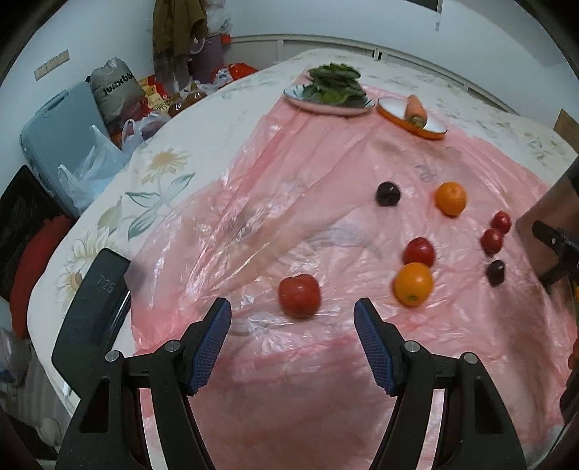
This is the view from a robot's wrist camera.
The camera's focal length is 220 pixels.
[request] Which side of the red fruit at pixel <299, 295> is the dark plum on, right or left?
[reply] Right
[request] If the only one of the dark plum and the red fruit at pixel <299, 295> left unmoved is the one nearest the lens, is the dark plum left unmoved?
[reply] No
[request] In top-left-origin pixel coordinates, is the y of the red fruit at pixel <299, 295> minus the y of the dark plum positive or negative?
[reply] Positive
[request] Suppose both were swapped for identical balls at the same spots. Which ball would appear larger, the dark plum or the red fruit at pixel <299, 295>?
[reply] The red fruit
[request] A list of the two items meant to run from left to right was accidentally written right to left. Which item heads that mistaken list, the dark plum or the red fruit at pixel <299, 295>?
[reply] The dark plum
